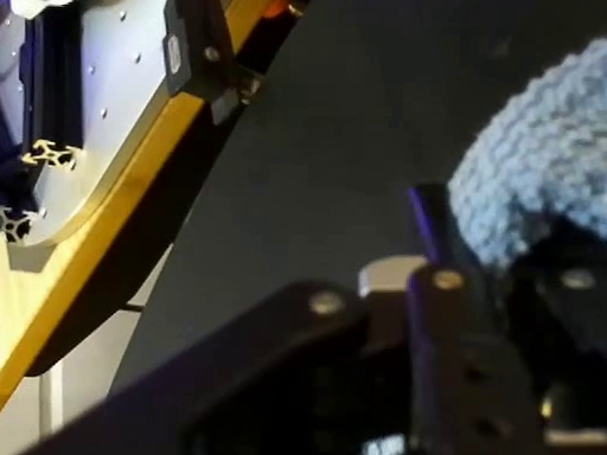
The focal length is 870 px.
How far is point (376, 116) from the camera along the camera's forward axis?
0.28 metres

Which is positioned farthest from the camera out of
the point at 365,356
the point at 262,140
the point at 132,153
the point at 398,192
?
the point at 132,153

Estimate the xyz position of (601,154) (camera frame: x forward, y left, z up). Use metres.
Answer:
(0.136, -0.047, 0.012)

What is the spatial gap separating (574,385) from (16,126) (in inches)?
19.59

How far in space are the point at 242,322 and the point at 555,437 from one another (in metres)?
0.04

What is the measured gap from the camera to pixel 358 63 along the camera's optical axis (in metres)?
0.29

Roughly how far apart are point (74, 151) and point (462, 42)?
0.29 metres

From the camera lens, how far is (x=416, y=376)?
0.334 feet

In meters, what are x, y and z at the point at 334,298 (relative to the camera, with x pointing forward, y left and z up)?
(0.126, -0.005, -0.010)

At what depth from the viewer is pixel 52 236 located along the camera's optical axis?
0.49 meters

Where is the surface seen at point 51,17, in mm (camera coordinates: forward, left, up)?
(506, 148, 124)

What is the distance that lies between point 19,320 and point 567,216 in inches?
17.45

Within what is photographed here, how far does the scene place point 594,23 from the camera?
21.4 centimetres

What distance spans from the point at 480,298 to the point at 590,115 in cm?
4.0

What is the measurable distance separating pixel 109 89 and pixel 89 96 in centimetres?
2.2

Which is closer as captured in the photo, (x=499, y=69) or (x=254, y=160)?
(x=499, y=69)

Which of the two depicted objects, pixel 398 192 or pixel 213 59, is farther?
pixel 213 59

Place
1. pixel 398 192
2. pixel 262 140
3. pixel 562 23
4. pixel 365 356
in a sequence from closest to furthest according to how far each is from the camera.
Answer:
pixel 365 356 < pixel 562 23 < pixel 398 192 < pixel 262 140

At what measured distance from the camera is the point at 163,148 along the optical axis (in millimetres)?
454

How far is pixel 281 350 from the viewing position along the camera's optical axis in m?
0.11

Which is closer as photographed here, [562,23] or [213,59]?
[562,23]

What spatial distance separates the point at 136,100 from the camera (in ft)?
1.45

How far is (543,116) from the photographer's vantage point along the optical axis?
14.4 cm
